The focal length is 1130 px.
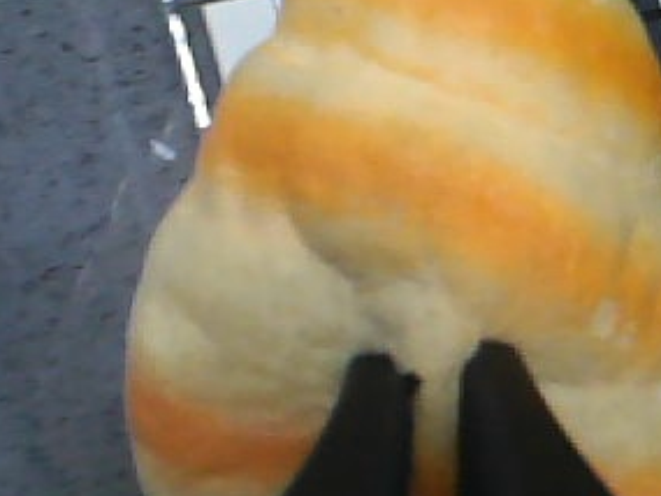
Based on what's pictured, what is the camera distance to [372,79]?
123 millimetres

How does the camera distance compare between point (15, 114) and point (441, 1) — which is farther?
point (15, 114)

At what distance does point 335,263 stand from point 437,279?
0.037ft

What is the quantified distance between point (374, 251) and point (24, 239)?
0.16 m

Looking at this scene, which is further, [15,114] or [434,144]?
[15,114]

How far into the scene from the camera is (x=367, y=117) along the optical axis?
120 mm

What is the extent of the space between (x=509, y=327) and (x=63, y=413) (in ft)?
0.53

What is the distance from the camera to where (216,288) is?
12.4 cm

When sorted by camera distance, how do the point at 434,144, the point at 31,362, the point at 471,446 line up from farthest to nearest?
the point at 31,362 → the point at 434,144 → the point at 471,446

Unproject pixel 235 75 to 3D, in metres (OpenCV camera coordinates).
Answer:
(-0.011, -0.020, 0.133)

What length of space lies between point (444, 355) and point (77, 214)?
16.6cm

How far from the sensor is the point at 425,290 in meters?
0.12

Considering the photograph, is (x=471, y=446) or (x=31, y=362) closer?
(x=471, y=446)

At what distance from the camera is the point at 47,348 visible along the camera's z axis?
25.6cm

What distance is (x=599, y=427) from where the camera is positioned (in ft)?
0.37

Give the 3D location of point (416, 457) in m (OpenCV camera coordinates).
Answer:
(0.008, 0.020, 0.112)

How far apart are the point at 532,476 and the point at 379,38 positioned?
0.06 m

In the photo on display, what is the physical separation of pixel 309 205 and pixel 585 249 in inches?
1.15

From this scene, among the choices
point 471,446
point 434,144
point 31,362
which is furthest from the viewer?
point 31,362

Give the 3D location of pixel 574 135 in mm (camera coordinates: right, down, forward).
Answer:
(27, -12, 122)

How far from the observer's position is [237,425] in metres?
0.12

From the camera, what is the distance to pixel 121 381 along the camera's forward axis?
261 mm

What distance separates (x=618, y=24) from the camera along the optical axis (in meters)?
0.13
